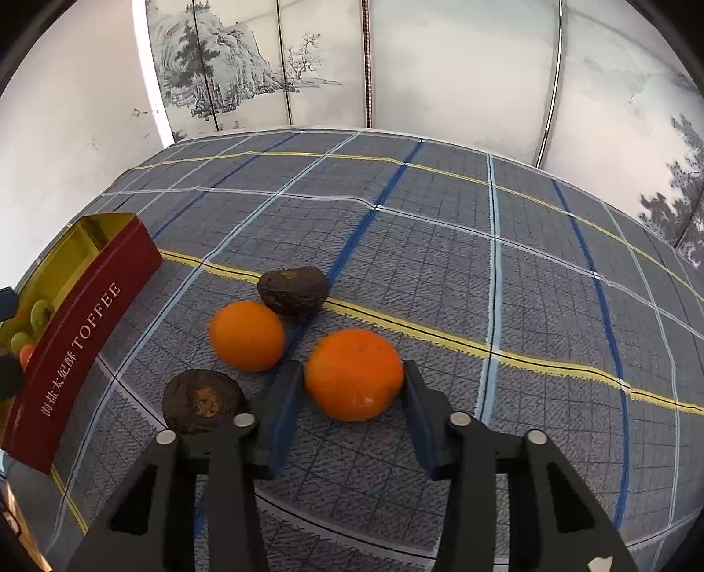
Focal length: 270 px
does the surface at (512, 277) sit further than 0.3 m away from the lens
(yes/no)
no

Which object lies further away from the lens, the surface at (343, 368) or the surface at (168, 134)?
The surface at (168, 134) is the more distant one.

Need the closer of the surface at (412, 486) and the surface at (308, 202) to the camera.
The surface at (412, 486) is the nearer one.

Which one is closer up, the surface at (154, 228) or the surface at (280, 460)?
The surface at (280, 460) is closest.

